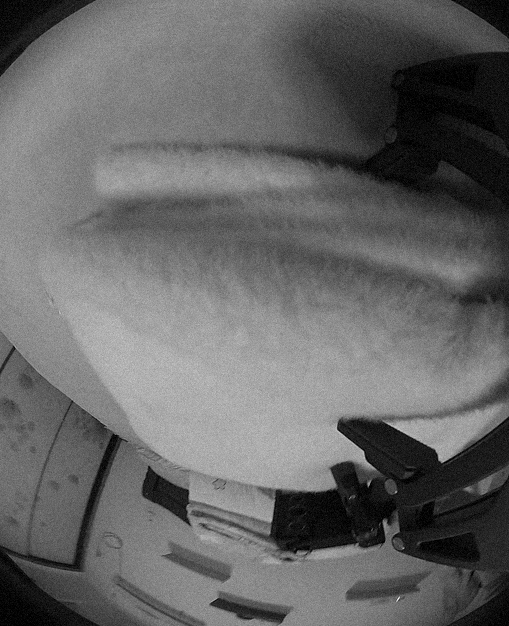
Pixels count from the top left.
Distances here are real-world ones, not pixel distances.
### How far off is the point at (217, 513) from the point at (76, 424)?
1539 millimeters

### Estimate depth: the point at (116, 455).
1658 millimeters

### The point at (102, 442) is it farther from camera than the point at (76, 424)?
yes

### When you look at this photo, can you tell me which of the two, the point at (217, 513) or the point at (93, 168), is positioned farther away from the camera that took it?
the point at (217, 513)

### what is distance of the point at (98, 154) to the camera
62 millimeters

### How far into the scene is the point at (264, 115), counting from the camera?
53 millimeters

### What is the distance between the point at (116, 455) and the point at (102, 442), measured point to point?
186 millimeters

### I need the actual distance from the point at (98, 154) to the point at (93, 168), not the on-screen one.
7 millimeters

